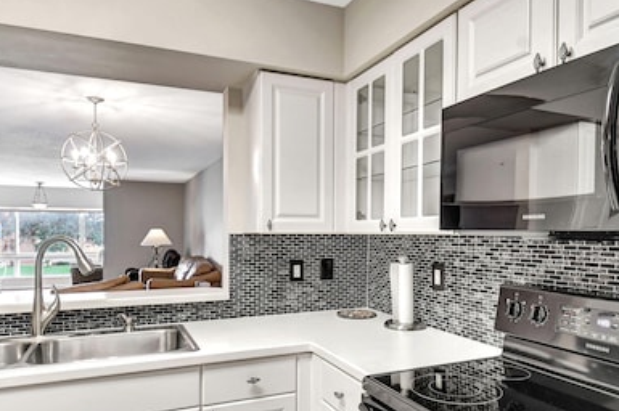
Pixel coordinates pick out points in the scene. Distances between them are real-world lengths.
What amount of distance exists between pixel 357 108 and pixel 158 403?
147cm

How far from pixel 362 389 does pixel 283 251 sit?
113cm

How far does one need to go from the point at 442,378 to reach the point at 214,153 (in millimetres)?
5249

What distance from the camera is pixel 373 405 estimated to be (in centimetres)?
133

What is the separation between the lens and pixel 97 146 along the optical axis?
4.77 meters

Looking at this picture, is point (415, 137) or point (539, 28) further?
point (415, 137)

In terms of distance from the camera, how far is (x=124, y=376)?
158cm

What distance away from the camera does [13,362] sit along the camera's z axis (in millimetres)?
1860

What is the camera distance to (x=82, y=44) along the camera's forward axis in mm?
1927

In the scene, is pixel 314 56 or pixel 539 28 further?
pixel 314 56

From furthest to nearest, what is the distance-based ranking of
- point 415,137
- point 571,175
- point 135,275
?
point 135,275, point 415,137, point 571,175

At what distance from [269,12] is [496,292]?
148 cm

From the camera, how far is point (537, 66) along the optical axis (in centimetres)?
128

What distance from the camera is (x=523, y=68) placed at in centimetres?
134

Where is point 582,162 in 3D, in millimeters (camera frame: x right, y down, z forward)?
(602, -90, 1080)

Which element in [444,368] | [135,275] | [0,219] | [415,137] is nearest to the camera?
[444,368]

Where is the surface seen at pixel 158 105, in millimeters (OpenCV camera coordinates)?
(-1196, -781, 4074)

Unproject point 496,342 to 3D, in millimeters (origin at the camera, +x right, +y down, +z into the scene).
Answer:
(675, 498, 1716)

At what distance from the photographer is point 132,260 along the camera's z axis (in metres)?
9.16

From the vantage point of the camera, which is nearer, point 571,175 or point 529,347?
point 571,175

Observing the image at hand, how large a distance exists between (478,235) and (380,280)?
0.74 meters

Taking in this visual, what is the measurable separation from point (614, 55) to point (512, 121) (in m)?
0.29

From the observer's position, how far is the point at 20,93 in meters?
3.78
